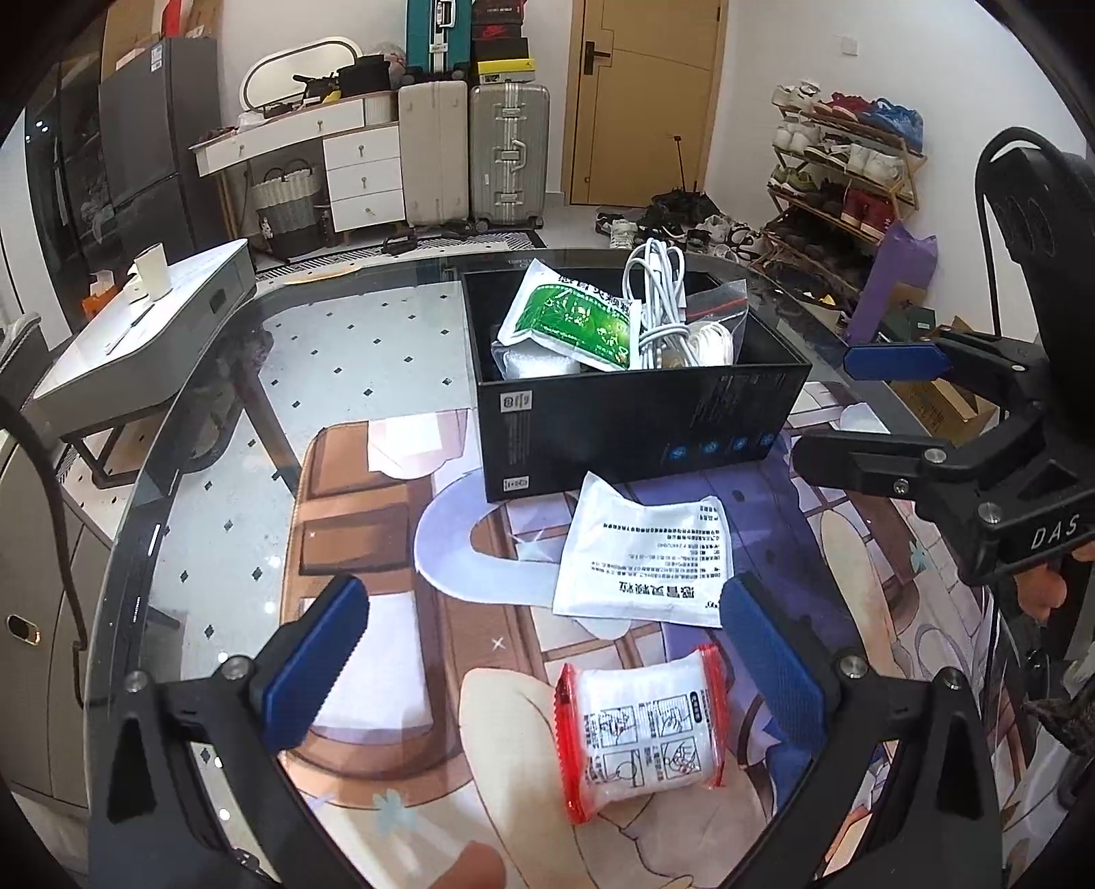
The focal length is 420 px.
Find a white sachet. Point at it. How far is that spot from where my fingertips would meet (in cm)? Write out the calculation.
Where the fingertips would meet: at (544, 563), depth ≈ 13.1 cm
White sachet: at (644, 553), depth ≈ 17.6 cm
Forward = object depth − fingertip depth = 17.6 − 13.1 = 4.5 cm
Right of the fingertips ≈ 4.3 cm
Down from the fingertips ≈ 0.8 cm
Distance = √(forward² + right² + down²) = √(4.5² + 4.3² + 0.8²) = 6.3 cm
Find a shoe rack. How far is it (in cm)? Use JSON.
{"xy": [842, 178], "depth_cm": 106.7}
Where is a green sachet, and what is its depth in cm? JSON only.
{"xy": [568, 321], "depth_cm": 21.1}
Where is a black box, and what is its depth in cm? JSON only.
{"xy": [637, 431], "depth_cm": 19.2}
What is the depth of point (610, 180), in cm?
202.2
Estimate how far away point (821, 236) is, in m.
1.28
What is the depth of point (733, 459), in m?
0.23
